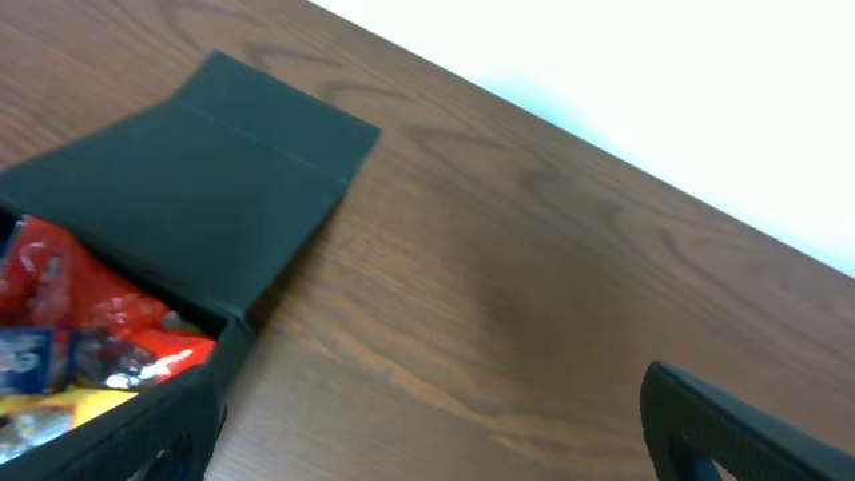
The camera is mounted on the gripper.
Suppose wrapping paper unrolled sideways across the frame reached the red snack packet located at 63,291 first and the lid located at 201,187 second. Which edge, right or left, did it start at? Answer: left
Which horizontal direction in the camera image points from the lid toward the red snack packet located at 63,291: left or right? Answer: left
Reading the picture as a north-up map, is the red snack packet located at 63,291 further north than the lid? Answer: no
